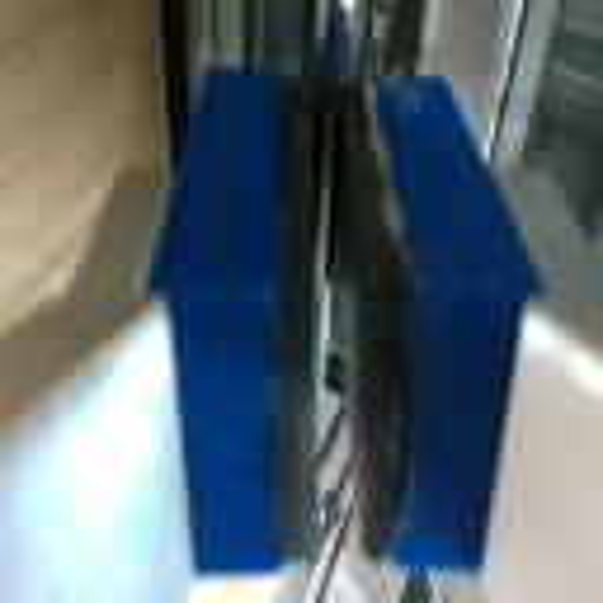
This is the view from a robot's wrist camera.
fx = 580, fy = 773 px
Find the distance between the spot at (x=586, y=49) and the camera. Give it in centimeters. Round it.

34 centimeters

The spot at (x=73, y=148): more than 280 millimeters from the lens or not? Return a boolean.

false

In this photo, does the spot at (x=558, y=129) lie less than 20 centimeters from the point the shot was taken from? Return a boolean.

false

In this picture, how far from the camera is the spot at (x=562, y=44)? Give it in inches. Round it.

14 inches

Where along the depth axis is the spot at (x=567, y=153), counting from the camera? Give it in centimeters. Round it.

32 centimeters

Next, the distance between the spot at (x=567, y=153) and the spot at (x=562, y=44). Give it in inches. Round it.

2 inches

